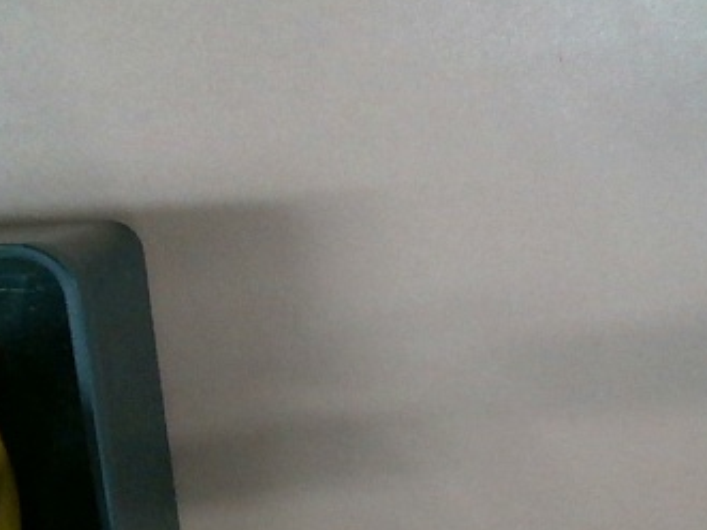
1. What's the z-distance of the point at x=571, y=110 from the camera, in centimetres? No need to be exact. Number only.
29
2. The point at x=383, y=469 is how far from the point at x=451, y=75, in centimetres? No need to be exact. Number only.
15
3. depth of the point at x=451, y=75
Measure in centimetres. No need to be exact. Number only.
29
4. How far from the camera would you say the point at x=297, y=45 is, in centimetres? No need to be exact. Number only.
29
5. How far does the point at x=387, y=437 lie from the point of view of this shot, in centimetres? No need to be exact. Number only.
32
